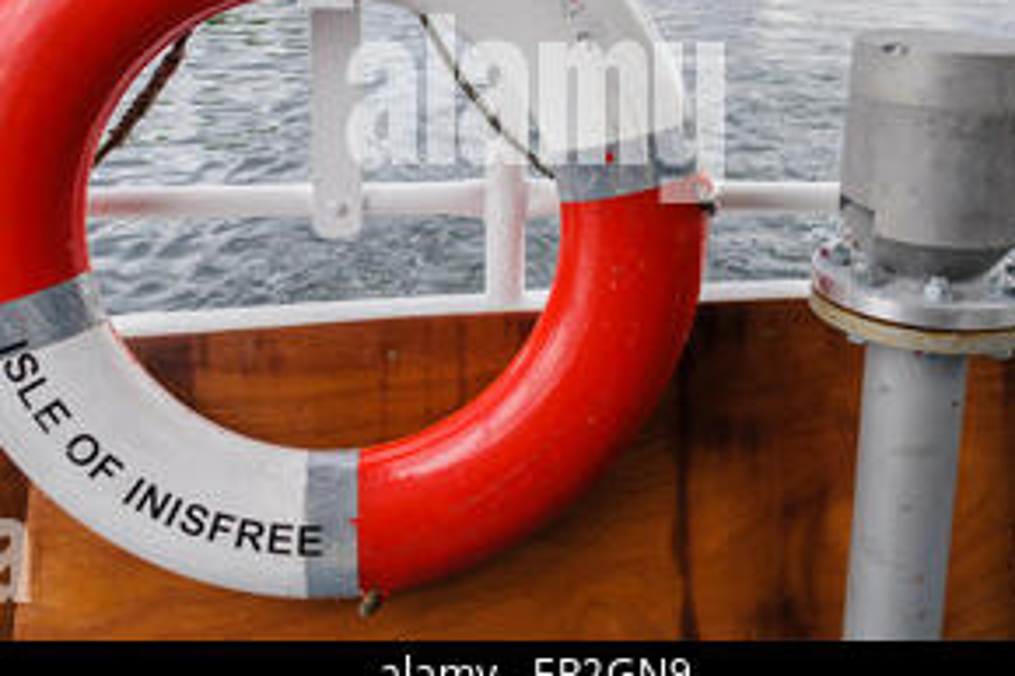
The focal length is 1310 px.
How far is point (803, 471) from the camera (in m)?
1.57
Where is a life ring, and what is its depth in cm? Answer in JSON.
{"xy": [71, 338], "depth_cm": 132.3}
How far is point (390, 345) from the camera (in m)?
1.51
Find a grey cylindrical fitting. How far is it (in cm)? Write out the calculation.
Pixel: (939, 148)
Opposite edges: (925, 274), (953, 33)
Size in the image = √((953 - 925)² + (274 - 33)²) = 243 px
Real size ≈ 22.3 cm
Depth = focal length × real size / size in the image = 1310 × 22.3 / 243 = 120.2 cm
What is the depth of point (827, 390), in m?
1.56
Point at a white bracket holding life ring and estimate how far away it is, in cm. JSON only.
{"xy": [327, 8], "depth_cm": 133.6}
